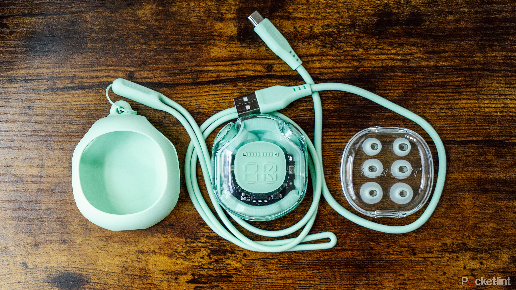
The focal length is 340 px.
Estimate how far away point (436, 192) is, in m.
0.216
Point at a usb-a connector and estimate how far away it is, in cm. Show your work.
Location: (270, 99)
Edge pixels: (237, 107), (311, 88)
Apparent span = sqrt((311 - 237)^2 + (107 - 88)^2) = 76 px
Real span: about 4.7 cm
Distance = focal length * real span / apparent span = 340 * 4.7 / 76 = 21.0 cm
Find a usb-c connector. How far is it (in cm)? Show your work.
Location: (274, 40)
Edge pixels: (251, 14), (298, 66)
Apparent span = sqrt((298 - 251)^2 + (66 - 14)^2) = 70 px
Real span: about 4.4 cm
Distance = focal length * real span / apparent span = 340 * 4.4 / 70 = 21.4 cm
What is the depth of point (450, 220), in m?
0.220
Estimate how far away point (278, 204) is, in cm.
20.7
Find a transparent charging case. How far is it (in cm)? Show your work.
Location: (259, 168)
Edge pixels: (259, 114), (260, 220)
Apparent span = sqrt((260 - 259)^2 + (220 - 114)^2) = 106 px
Real span: about 6.5 cm
Distance = focal length * real span / apparent span = 340 * 6.5 / 106 = 20.8 cm
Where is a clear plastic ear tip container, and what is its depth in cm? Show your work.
Location: (387, 172)
Edge pixels: (340, 165), (432, 178)
Apparent span = sqrt((432 - 340)^2 + (178 - 165)^2) = 93 px
Real span: about 5.9 cm
Distance = focal length * real span / apparent span = 340 * 5.9 / 93 = 21.6 cm
